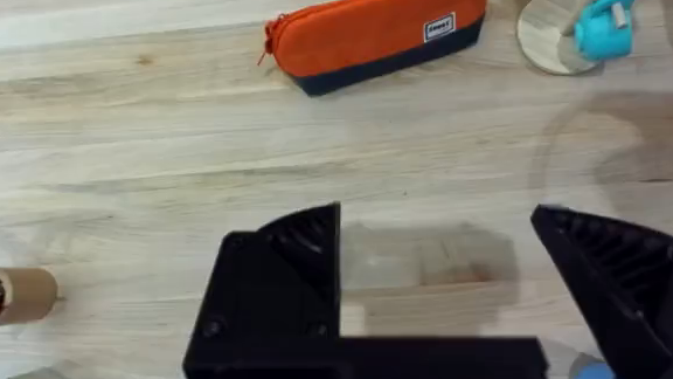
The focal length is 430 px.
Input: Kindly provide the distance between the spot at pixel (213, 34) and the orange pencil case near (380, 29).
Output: 22.8 cm.
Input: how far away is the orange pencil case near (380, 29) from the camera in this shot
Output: 43.0 cm.
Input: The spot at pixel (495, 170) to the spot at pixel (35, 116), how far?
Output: 55.9 cm.
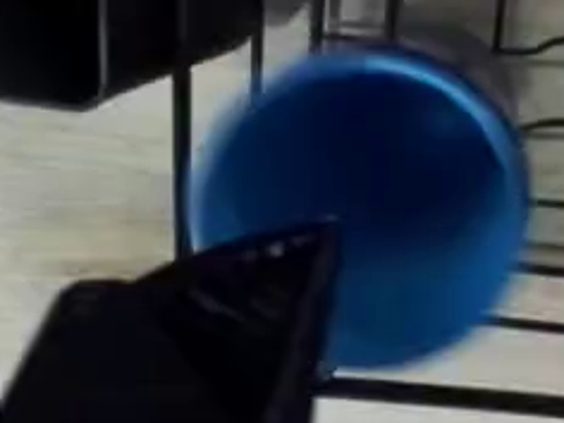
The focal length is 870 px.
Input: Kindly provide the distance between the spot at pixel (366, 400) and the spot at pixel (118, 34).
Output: 20.8 cm.
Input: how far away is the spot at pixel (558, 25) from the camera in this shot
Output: 30.6 cm.
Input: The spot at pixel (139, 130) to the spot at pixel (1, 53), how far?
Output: 12.1 cm.
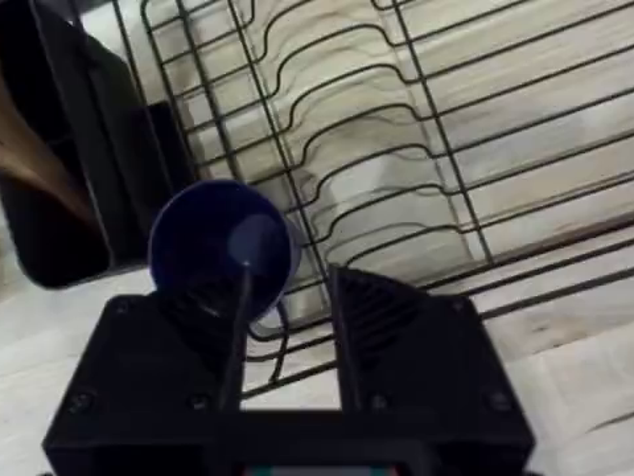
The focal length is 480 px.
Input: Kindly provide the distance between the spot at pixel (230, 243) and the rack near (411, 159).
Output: 14.5 cm.
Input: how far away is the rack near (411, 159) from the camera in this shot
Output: 35.6 cm.
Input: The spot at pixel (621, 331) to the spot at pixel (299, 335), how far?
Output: 22.2 cm.
